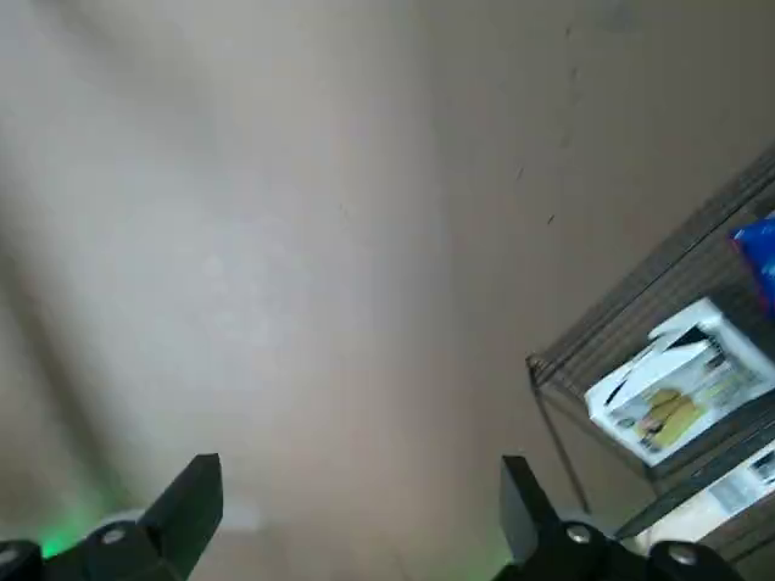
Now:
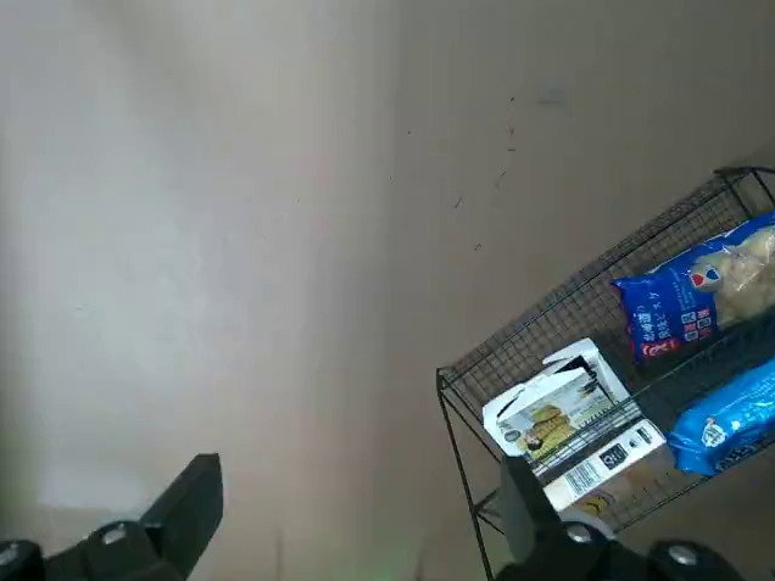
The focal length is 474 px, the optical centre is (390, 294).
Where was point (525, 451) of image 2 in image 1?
[644, 436]
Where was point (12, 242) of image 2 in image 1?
[81, 302]
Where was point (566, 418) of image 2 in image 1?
[689, 397]
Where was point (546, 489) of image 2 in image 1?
[685, 505]
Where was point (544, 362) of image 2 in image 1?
[652, 334]
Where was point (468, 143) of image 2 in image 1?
[522, 100]
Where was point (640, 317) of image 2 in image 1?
[771, 272]
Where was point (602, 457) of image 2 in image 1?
[754, 467]
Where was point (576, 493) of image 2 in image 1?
[725, 512]
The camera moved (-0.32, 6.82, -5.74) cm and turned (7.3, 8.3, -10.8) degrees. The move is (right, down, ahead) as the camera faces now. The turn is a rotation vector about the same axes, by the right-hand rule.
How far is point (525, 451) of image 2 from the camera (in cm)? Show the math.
In image 1: (644, 436)
Lens distortion: small
Without the rotation = (644, 436) rotated by (-7.3, -8.3, 10.8) degrees = (537, 533)
Disparity in y = 533 - 451 = 82 px
Pixels from centre = 533 - 294 = 239 px
Depth = (focal length * move down - pixels from centre * move ahead) / disparity = (474 * 6.82 - 239 * (-5.74)) / 82 = (3232.68 - (-1371.86)) / 82 = 4604.54 / 82 = 56.2 cm
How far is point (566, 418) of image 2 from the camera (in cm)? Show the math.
In image 1: (689, 397)
Lens distortion: small
Without the rotation = (689, 397) rotated by (-7.3, -8.3, 10.8) degrees = (582, 499)
Disparity in y = 499 - 418 = 81 px
Pixels from centre = 499 - 294 = 205 px
Depth = (focal length * move down - pixels from centre * move ahead) / disparity = (474 * 6.82 - 205 * (-5.74)) / 81 = (3232.68 - (-1176.7)) / 81 = 4409.38 / 81 = 54.4 cm
